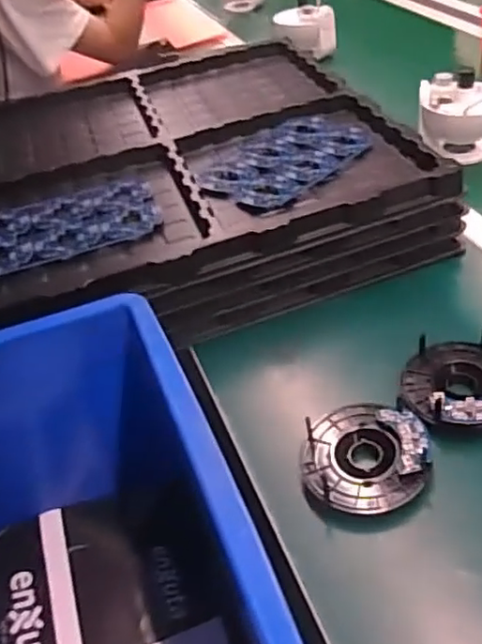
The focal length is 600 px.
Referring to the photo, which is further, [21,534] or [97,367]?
[97,367]

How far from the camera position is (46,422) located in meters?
0.681

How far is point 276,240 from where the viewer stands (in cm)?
59.2

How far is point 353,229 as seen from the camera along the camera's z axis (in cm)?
61.2

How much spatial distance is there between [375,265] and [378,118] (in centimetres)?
22.0

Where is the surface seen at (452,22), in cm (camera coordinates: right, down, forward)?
(54.3, -76.5, 149.3)

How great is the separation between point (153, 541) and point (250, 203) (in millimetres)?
365

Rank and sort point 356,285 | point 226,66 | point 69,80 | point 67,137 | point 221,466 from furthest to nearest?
point 69,80 → point 226,66 → point 67,137 → point 356,285 → point 221,466

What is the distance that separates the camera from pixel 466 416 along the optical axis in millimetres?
463

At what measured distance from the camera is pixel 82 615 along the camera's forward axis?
52.6 centimetres

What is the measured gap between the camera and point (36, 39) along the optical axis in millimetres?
1226

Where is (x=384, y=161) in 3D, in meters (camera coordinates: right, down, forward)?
(0.174, -0.191, 0.706)

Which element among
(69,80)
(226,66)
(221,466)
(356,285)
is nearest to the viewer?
(221,466)

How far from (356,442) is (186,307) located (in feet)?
0.733

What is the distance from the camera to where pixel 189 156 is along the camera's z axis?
2.613 feet

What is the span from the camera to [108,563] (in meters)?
0.567

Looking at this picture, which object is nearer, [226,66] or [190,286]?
[190,286]

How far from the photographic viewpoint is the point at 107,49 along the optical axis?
1308mm

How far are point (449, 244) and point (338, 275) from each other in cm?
13.8

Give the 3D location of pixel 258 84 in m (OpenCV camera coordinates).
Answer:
(0.033, -0.384, 0.987)

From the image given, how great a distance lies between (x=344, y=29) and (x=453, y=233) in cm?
116.6

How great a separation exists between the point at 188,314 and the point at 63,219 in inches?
8.51

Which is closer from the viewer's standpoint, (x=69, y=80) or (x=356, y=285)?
(x=356, y=285)
